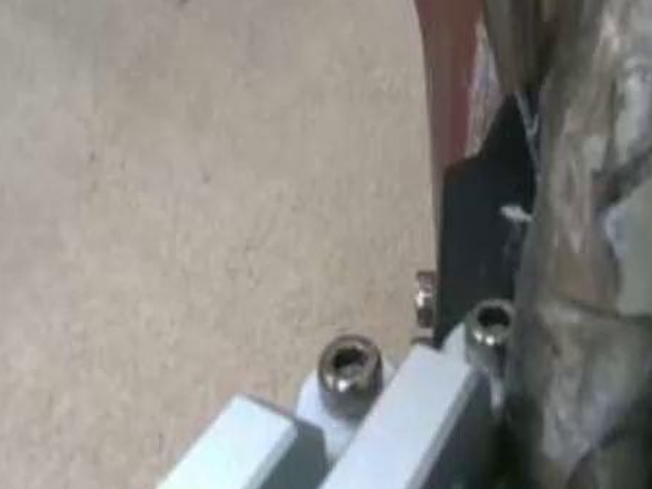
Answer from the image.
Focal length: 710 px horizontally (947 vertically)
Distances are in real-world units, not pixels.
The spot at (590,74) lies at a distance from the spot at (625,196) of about 0.5 in.
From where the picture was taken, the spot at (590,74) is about 3.2 in away.
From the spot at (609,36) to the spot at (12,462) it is 17.0 in.
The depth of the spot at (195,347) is 18.1 in.
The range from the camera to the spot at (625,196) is 3.0 in.
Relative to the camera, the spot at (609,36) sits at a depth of 3.2 in.
